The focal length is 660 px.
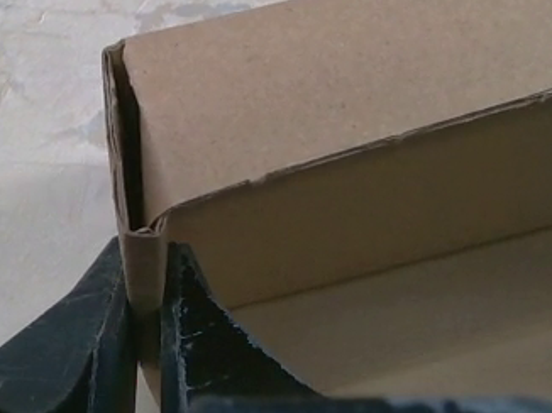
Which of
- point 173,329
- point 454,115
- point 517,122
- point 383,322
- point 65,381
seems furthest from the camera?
point 383,322

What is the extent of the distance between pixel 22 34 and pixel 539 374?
0.218 metres

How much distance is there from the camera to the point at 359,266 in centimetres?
21.1

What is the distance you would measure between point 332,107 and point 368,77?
1.3 cm

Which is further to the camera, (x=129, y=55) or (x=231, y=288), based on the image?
(x=231, y=288)

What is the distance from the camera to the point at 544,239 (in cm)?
23.7

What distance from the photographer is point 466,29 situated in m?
0.160

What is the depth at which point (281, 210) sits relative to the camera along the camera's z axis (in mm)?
167

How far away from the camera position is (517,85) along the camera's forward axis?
0.152 meters

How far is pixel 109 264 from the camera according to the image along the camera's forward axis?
126 mm

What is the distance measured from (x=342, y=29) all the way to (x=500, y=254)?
109 millimetres

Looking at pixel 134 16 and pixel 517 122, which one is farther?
pixel 134 16

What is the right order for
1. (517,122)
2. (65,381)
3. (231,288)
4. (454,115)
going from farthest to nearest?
1. (231,288)
2. (517,122)
3. (454,115)
4. (65,381)

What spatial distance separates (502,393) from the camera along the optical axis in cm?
21.9

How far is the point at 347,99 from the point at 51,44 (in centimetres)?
14.8

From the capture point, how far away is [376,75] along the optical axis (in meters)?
0.152

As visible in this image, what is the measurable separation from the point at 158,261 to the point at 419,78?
0.074 metres

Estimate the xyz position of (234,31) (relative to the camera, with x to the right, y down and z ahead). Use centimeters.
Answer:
(-1.0, -4.3, 15.8)

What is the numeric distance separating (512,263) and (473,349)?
33mm

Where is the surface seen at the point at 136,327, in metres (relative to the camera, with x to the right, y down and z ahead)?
(-0.020, 0.018, 0.096)

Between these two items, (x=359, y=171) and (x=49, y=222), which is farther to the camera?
(x=49, y=222)

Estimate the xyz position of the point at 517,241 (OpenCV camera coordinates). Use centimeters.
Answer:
(8.0, 1.1, 23.5)

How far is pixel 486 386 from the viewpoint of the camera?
0.219m
